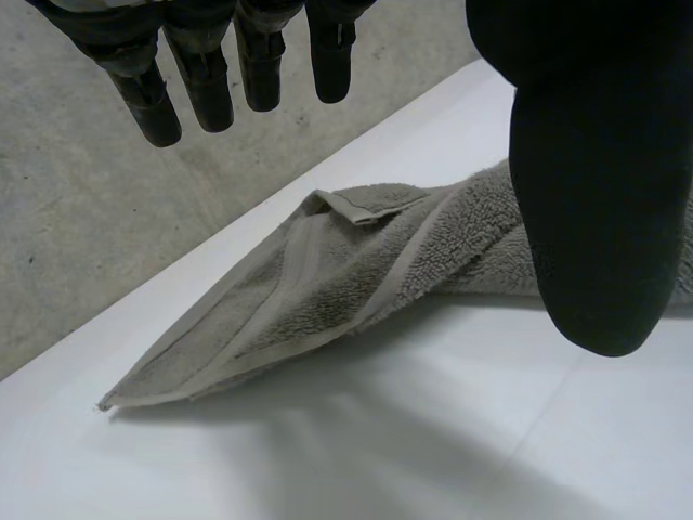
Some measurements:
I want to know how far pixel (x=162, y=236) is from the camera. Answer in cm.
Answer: 58.5 cm
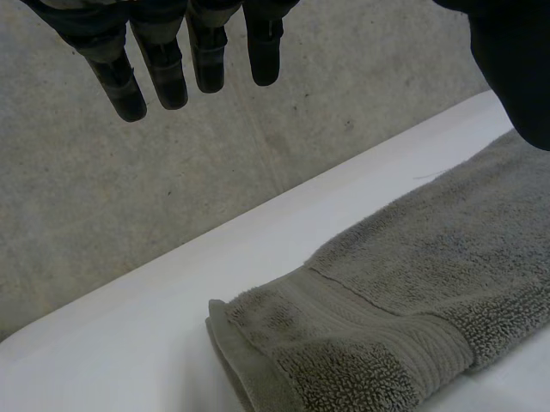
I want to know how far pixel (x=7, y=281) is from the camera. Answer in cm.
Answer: 56.0 cm
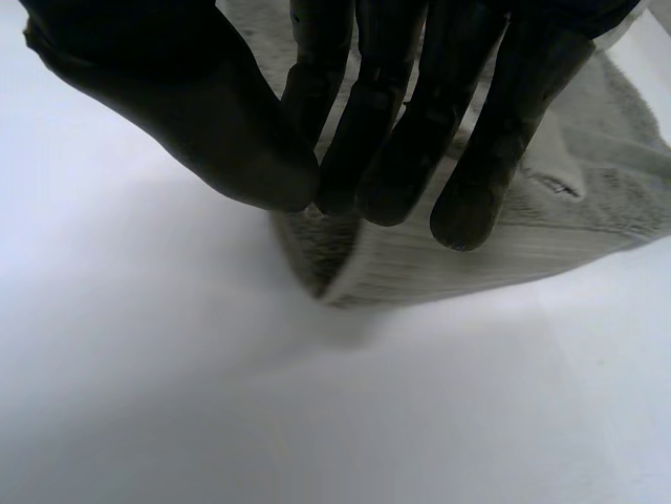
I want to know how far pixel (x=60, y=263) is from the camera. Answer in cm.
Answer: 13.5 cm
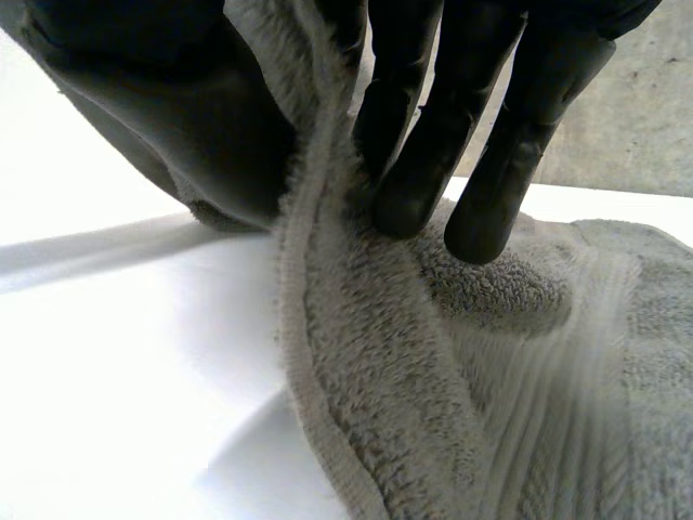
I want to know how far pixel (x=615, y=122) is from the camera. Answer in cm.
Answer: 57.5 cm
